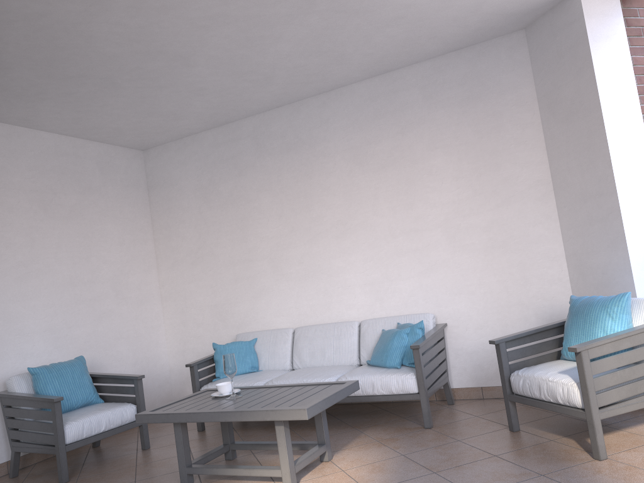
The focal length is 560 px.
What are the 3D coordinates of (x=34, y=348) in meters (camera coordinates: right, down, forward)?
(-2.45, 0.91, 4.76)

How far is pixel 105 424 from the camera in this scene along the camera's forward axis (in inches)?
168

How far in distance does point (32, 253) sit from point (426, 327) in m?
3.46

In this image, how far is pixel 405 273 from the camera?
4890 mm

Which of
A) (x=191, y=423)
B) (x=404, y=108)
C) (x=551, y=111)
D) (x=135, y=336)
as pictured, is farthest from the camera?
(x=135, y=336)

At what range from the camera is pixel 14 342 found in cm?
462

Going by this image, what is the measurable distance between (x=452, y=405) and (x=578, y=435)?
4.19ft

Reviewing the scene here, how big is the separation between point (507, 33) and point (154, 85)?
2879 millimetres

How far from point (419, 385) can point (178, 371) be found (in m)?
3.07

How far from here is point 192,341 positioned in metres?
5.97

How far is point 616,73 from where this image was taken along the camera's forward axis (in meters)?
3.90

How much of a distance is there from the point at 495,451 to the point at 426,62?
3.18 metres

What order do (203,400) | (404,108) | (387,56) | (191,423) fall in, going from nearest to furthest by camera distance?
(203,400)
(387,56)
(404,108)
(191,423)

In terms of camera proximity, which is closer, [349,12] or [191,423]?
[349,12]

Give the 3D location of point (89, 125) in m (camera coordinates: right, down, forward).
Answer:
(-2.17, -1.09, 5.22)

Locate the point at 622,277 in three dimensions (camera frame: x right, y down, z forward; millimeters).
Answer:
(2058, 243, 3813)

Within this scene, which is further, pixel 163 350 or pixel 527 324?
pixel 163 350

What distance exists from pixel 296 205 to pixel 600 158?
8.76 feet

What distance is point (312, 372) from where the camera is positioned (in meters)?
4.60

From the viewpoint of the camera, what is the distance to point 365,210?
5.06 meters

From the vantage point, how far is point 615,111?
3859 mm

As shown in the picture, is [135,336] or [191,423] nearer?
[191,423]

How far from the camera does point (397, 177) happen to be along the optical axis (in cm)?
493
